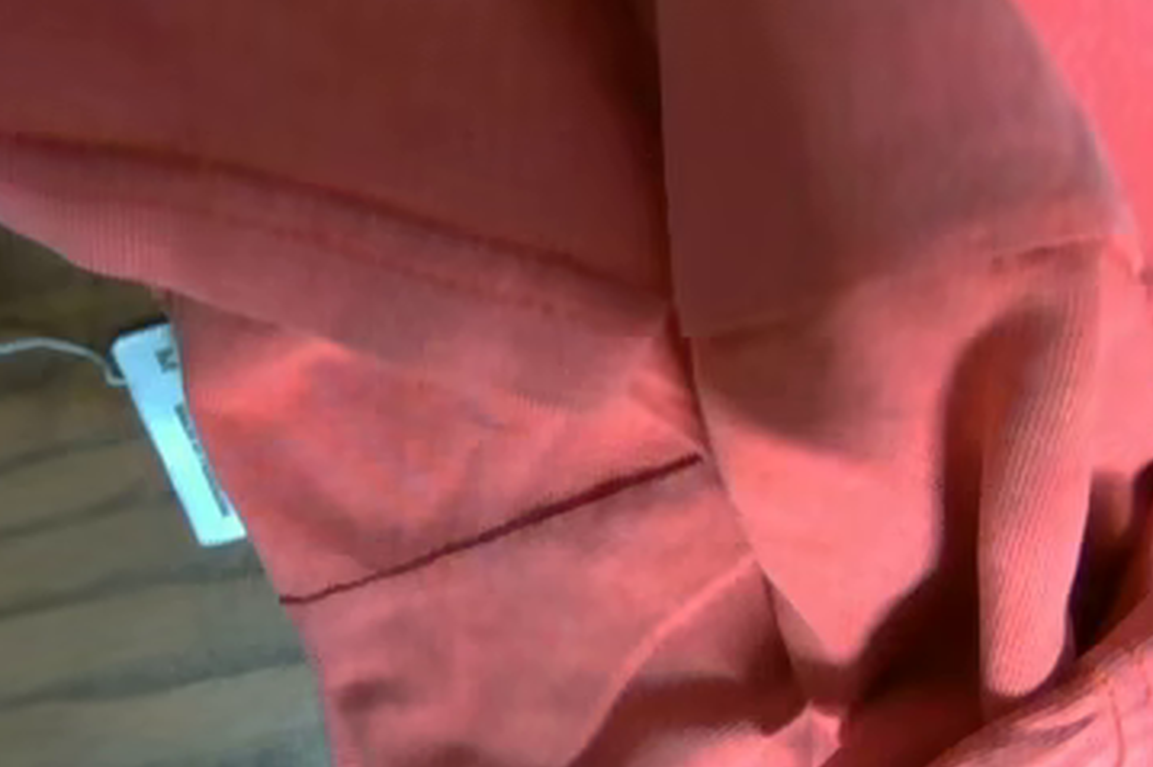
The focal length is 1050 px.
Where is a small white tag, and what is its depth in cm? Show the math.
Position in the image: (149, 361)
Opposite edges: (137, 330), (216, 544)
Size in pixels = √((216 − 137)² + (544 − 330)²) = 228 px
Actual size ≈ 3.2 cm
Distance from the camera = focal length × actual size / size in pixels = 1050 × 3.2 / 228 = 14.7 cm
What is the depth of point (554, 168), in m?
0.115
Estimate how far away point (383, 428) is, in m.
0.140
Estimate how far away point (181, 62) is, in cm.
10.9
